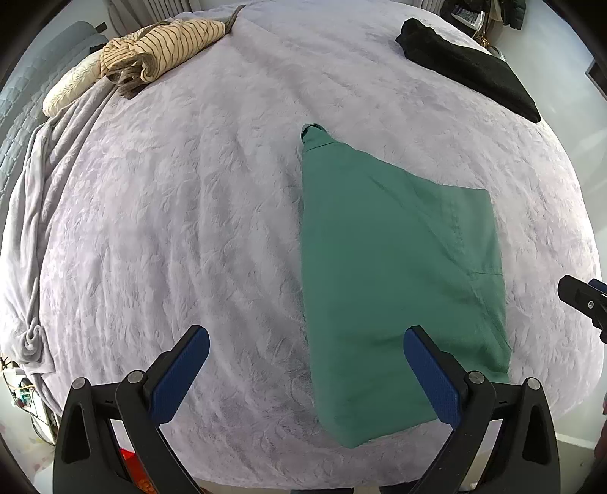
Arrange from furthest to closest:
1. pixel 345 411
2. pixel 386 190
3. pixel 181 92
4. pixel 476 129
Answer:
pixel 181 92
pixel 476 129
pixel 386 190
pixel 345 411

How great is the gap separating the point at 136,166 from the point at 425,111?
51.5cm

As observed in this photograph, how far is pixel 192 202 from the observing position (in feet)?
0.94

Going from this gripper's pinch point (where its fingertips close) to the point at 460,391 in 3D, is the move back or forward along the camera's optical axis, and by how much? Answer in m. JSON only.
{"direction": "back", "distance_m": 0.075}

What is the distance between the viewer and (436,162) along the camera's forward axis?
0.898ft

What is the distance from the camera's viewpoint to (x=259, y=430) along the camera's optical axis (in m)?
0.20

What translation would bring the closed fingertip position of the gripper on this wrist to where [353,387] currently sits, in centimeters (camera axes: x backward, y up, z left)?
(-4.3, -7.3, -4.3)

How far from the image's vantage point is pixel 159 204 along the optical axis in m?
0.29

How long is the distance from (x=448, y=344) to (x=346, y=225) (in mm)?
151

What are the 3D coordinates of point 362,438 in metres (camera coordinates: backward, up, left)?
(-0.155, -0.156, -0.052)

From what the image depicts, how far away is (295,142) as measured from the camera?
296 millimetres

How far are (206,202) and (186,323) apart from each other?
0.16 metres

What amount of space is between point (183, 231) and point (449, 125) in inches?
17.52

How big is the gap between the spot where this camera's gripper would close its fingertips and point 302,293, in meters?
0.11

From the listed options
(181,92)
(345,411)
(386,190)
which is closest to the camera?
(345,411)

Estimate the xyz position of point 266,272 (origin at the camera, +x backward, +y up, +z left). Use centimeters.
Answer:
(-24.9, -1.5, 3.9)

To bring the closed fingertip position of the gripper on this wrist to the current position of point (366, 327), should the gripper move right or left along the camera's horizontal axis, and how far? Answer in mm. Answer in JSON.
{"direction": "right", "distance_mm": 54}

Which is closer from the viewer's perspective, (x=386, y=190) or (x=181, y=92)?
(x=386, y=190)

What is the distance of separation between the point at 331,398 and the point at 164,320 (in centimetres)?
21.1

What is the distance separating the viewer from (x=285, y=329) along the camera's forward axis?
0.757 feet

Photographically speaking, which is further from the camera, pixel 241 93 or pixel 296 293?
pixel 241 93

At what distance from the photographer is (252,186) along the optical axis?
28.3 centimetres

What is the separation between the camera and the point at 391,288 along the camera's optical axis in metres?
0.20

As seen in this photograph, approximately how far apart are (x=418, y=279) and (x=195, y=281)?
0.787 feet

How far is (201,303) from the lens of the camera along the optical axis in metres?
0.25

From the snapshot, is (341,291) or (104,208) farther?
(104,208)

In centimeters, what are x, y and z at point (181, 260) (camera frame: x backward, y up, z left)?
(-26.4, -0.3, 15.1)
